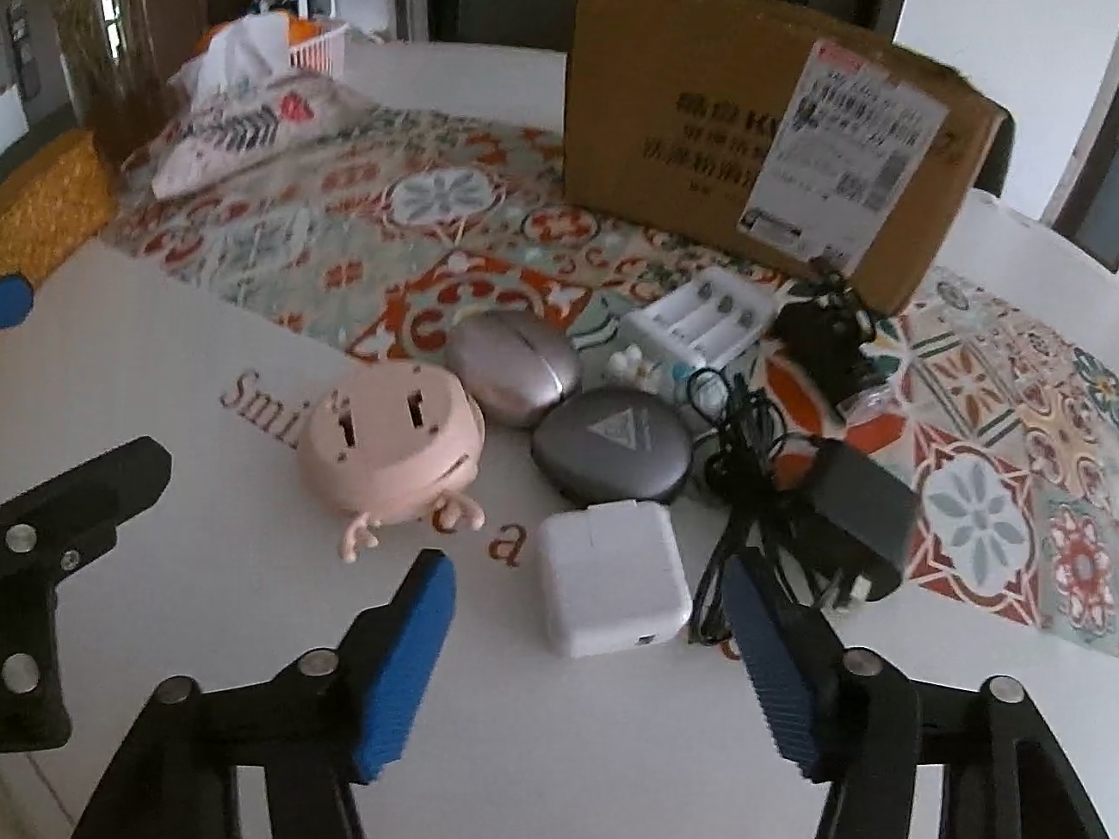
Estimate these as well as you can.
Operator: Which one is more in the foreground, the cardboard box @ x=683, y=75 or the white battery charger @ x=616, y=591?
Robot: The white battery charger
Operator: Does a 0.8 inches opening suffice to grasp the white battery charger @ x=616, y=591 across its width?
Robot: No
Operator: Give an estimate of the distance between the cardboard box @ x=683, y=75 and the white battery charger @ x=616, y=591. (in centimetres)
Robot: 24.8 centimetres
